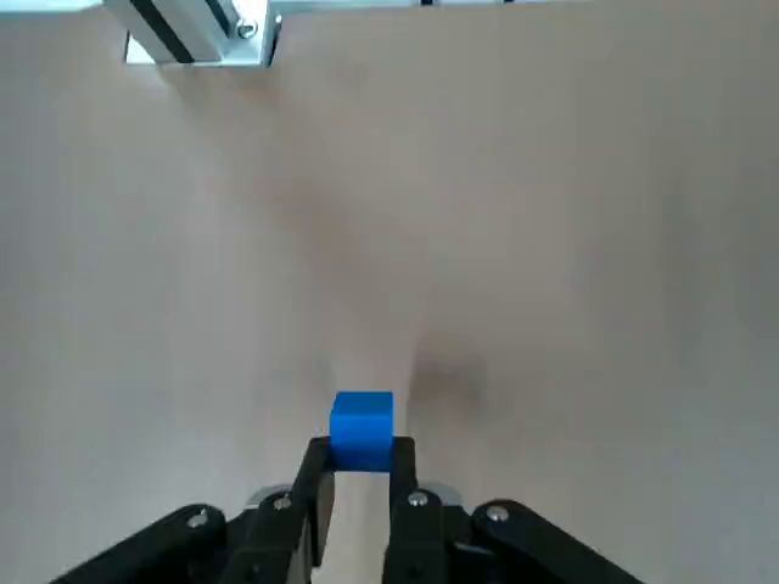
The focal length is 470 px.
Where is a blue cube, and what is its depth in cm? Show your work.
Pixel: (360, 426)
Opposite edges: (361, 392), (361, 471)
Span in the image = 471 − 392 = 79 px
Actual span ≈ 2.6 cm
Distance from the camera = focal length × actual span / span in the image = 470 × 2.6 / 79 = 15.5 cm
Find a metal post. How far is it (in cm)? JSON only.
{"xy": [194, 29], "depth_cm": 22.9}
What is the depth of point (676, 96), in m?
0.223
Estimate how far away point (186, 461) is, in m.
0.208
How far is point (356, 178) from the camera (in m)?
0.229
